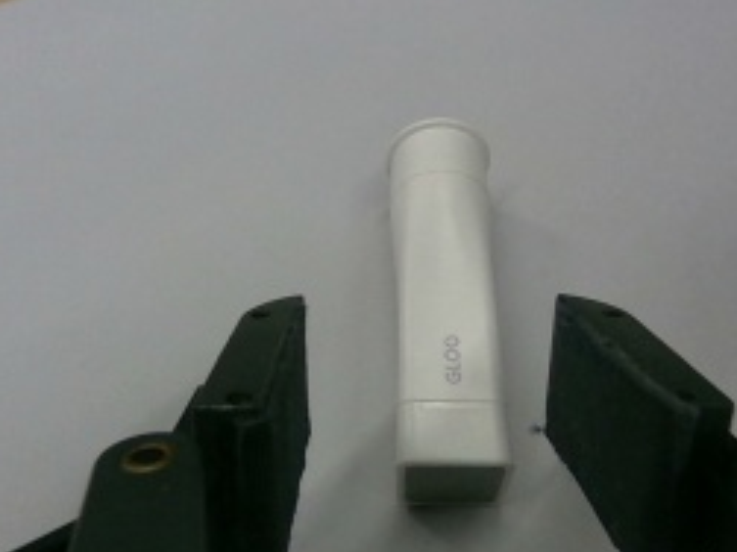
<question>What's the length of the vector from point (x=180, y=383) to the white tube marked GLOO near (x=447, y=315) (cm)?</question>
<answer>About 6.2 centimetres, straight-line.</answer>
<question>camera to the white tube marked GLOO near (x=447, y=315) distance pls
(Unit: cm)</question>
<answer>Approximately 12.6 centimetres.</answer>
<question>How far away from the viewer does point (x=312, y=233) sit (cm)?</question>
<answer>Looks like 17.4 centimetres.</answer>
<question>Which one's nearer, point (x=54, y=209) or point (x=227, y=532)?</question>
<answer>Point (x=227, y=532).</answer>
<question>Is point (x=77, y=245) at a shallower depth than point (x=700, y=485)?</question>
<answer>no</answer>
